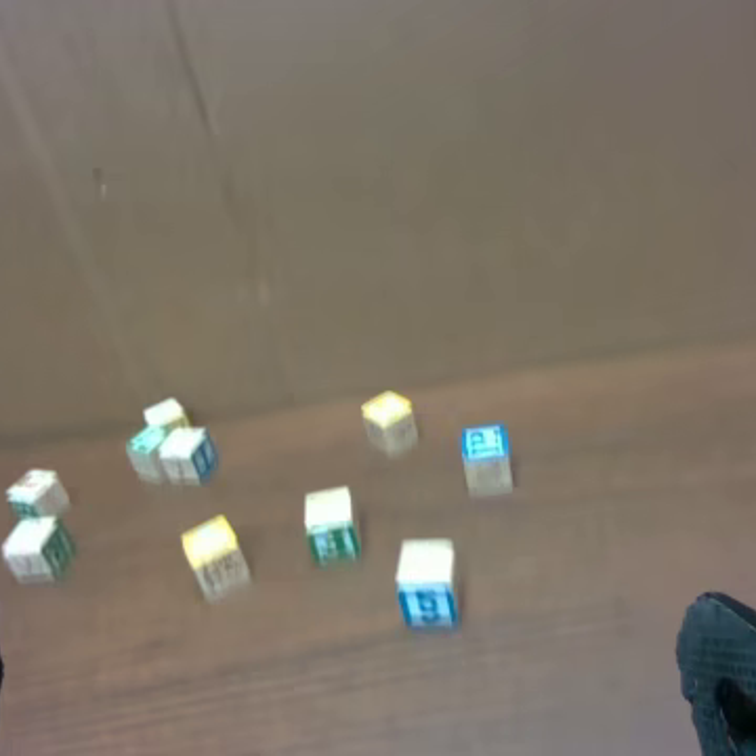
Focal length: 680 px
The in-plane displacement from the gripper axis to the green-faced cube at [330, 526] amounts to 1.7cm left and 18.7cm down.
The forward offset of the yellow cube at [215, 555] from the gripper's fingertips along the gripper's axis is 26.3cm.
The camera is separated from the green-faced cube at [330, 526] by 41.9cm.
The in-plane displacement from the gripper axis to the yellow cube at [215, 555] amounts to 8.8cm left and 20.4cm down.
